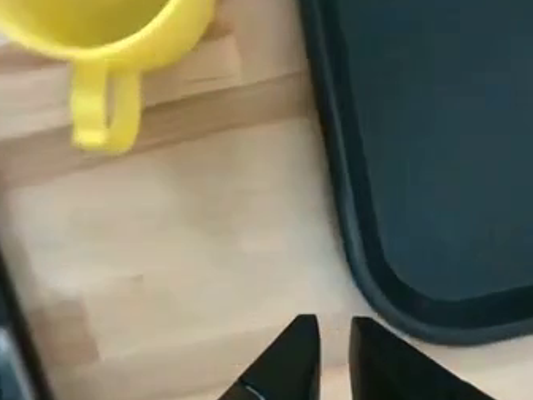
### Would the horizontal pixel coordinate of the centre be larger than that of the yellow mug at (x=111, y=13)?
yes

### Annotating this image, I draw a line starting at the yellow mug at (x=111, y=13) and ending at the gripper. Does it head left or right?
right

